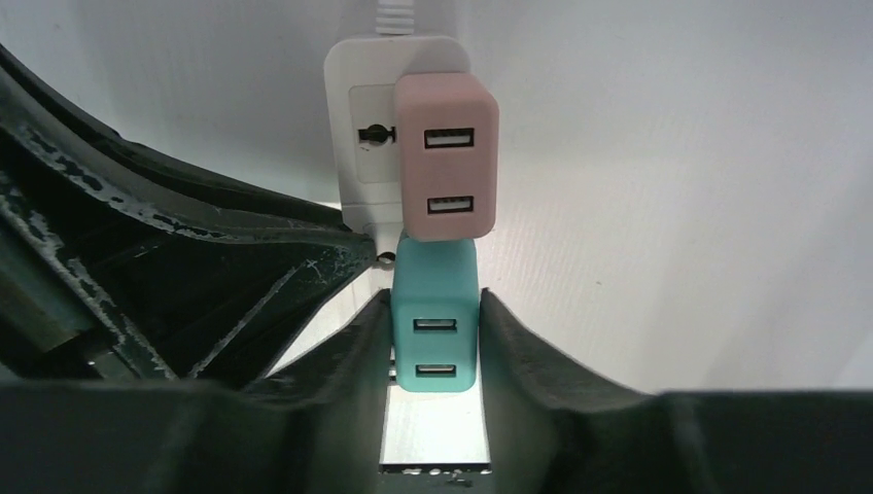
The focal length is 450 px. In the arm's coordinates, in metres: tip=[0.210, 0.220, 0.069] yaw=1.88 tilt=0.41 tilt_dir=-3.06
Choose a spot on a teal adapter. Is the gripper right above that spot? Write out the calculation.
Teal adapter: at (434, 292)
Spot straight below the gripper: (435, 297)
Gap right in the image ~ -0.002 m
Gap up in the image ~ 0.014 m
Image right, in the arm's axes = (cos(yaw), sin(yaw)) = (cos(1.88), sin(1.88)) = (-0.304, 0.953)
Image up, in the arm's axes = (-sin(yaw), cos(yaw)) = (-0.953, -0.304)
Move = gap right * image right + gap up * image up = -0.002 * (-0.304, 0.953) + 0.014 * (-0.953, -0.304) = (-0.013, -0.006) m
New position = tip + move = (0.210, 0.220) + (-0.013, -0.006) = (0.197, 0.214) m
Length of the move = sqrt((-0.013)**2 + (-0.006)**2) = 0.014 m
Lined up (within 0.02 m)? 0.014 < 0.02, so yes
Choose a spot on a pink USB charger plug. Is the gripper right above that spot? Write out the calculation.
Pink USB charger plug: at (447, 108)
Spot straight below the gripper: (435, 297)
Gap right in the image ~ 0.002 m
Gap up in the image ~ 0.065 m
Image right, in the arm's axes = (cos(yaw), sin(yaw)) = (cos(1.88), sin(1.88)) = (-0.304, 0.953)
Image up, in the arm's axes = (-sin(yaw), cos(yaw)) = (-0.953, -0.304)
Move = gap right * image right + gap up * image up = 0.002 * (-0.304, 0.953) + 0.065 * (-0.953, -0.304) = (-0.063, -0.018) m
New position = tip + move = (0.210, 0.220) + (-0.063, -0.018) = (0.147, 0.202) m
Length of the move = sqrt((-0.063)**2 + (-0.018)**2) = 0.066 m
Lined up (within 0.02 m)? 0.066 >= 0.02, so no
